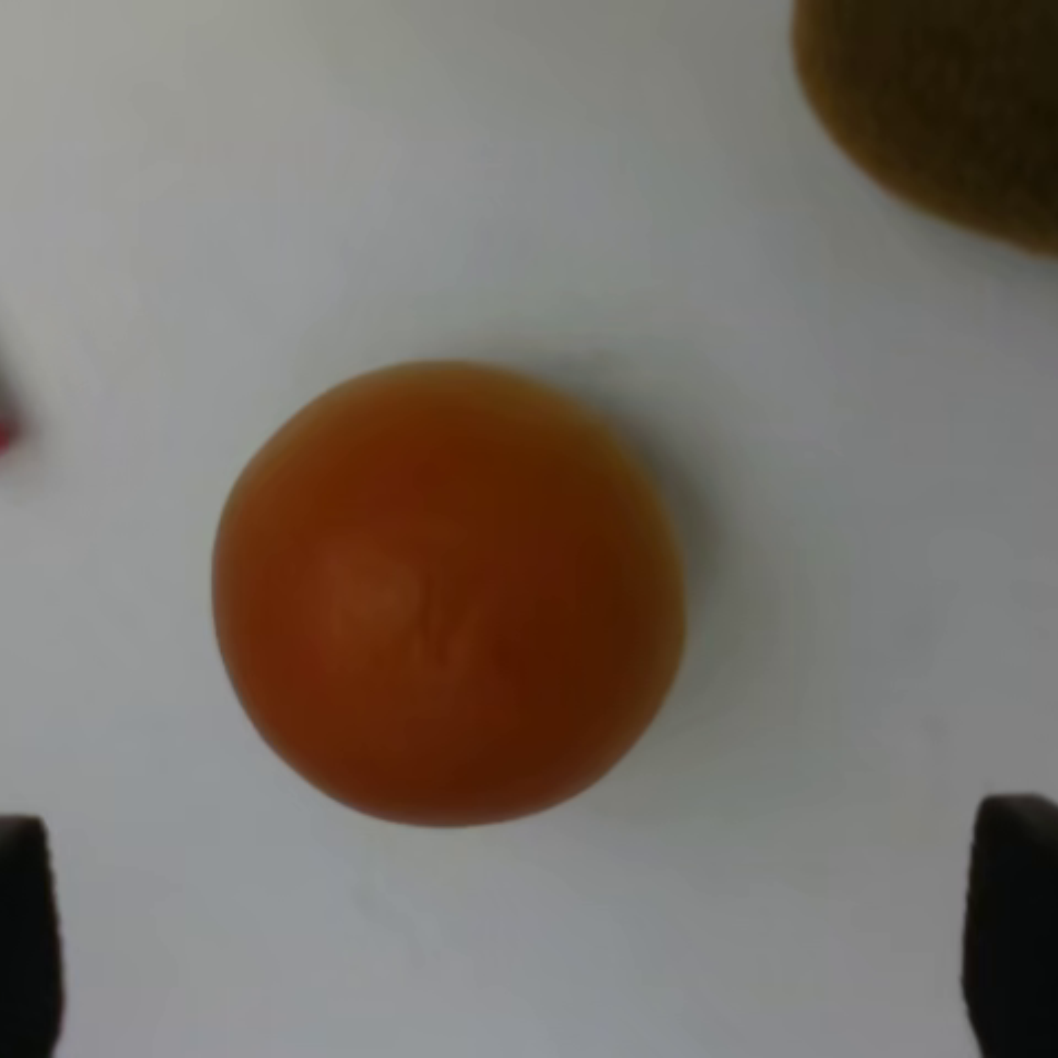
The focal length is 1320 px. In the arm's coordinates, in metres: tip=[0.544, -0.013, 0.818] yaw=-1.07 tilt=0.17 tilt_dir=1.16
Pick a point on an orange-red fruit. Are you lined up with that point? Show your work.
Orange-red fruit: pixel (448, 591)
Going straight down, the gripper lands at: (540, 693)
Gap right in the image ≈ -0.011 m
Gap up in the image ≈ 0.013 m
Image right, in the arm's axes = (cos(yaw), sin(yaw)) = (cos(-1.07), sin(-1.07)) = (0.480, -0.877)
Image up, in the arm's axes = (-sin(yaw), cos(yaw)) = (0.877, 0.480)
Move = gap right × image right + gap up × image up = -0.011 × (0.480, -0.877) + 0.013 × (0.877, 0.480) = (0.006, 0.016) m
Target = tip + move = (0.544, -0.013) + (0.006, 0.016) = (0.550, 0.003) m
Distance to move = √(0.006² + 0.016²) = 0.017 m
Lined up (within 0.02 m)? 0.017 < 0.02, so yes
